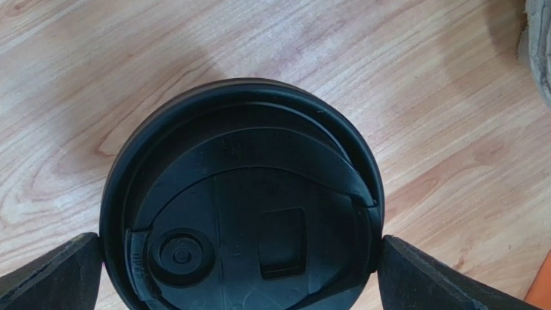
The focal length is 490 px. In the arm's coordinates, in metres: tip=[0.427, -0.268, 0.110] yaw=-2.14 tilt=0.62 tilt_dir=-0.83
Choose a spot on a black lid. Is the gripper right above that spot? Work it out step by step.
Black lid: pixel (243, 205)
Going straight down, the gripper lands at: (239, 249)
Error right in the image ≈ -0.001 m
Error up in the image ≈ 0.018 m
Image right, in the arm's axes = (cos(yaw), sin(yaw)) = (cos(-2.14), sin(-2.14)) = (-0.539, -0.842)
Image up, in the arm's axes = (-sin(yaw), cos(yaw)) = (0.842, -0.539)
Move = error right · image right + error up · image up = -0.001 · (-0.539, -0.842) + 0.018 · (0.842, -0.539) = (0.016, -0.009) m
New position = tip + move = (0.427, -0.268) + (0.016, -0.009) = (0.443, -0.277) m
Distance to move = √(0.016² + (-0.009)²) = 0.018 m
Lined up (within 0.02 m)? 0.018 < 0.02, so yes
